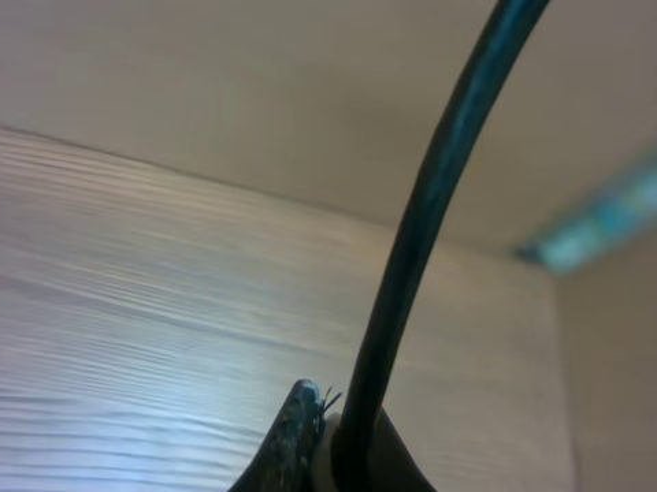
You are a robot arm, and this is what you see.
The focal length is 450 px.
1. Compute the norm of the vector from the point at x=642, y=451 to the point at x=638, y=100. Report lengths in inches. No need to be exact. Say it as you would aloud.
thirteen inches
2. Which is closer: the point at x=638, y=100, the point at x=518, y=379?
the point at x=638, y=100
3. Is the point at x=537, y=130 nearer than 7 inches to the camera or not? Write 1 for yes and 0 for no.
0
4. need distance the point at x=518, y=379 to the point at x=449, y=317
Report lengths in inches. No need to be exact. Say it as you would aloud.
four inches
